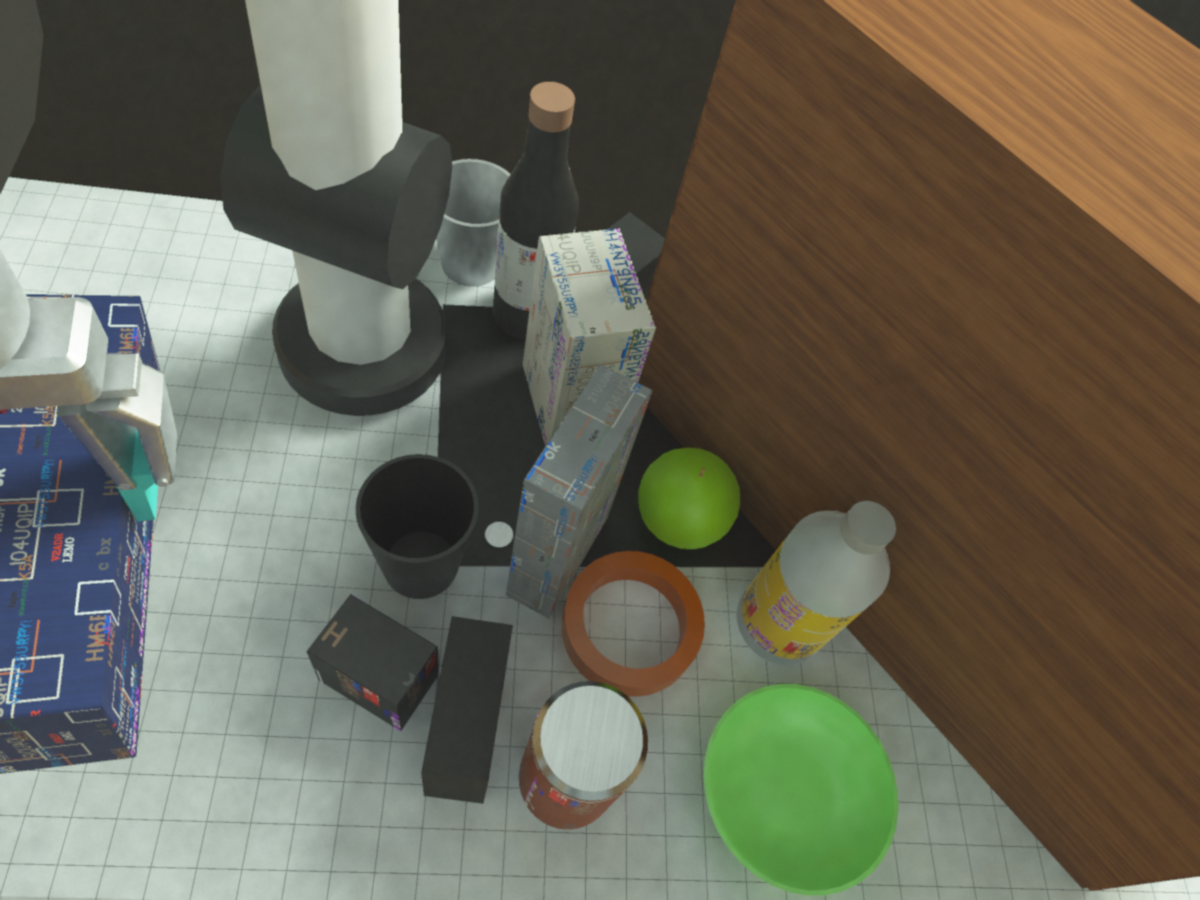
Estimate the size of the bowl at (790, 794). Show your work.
True size: about 13.1 cm
Endpoints: (718, 830), (883, 748)
Size in pixels = sqrt((883 - 718)^2 + (830 - 748)^2) = 184 px
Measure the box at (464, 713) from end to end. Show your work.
True size: about 11.3 cm
Endpoints: (451, 799), (479, 620)
Size in pixels = sqrt((479 - 451)^2 + (799 - 620)^2) = 181 px
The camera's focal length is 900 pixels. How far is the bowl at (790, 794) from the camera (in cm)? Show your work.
Depth = focal length * true size / size in pixels = 900 * 13.1 / 184 = 64.1 cm
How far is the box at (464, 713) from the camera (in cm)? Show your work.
Depth = focal length * true size / size in pixels = 900 * 11.3 / 181 = 56.2 cm
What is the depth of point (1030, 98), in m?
0.421
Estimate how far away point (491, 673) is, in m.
0.558
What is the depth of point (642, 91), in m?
1.048
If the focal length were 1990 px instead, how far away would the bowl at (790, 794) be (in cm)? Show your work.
Depth = focal length * true size / size in pixels = 1990 * 13.1 / 184 = 141.7 cm
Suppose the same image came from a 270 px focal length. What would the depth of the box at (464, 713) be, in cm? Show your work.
Depth = focal length * true size / size in pixels = 270 * 11.3 / 181 = 16.9 cm
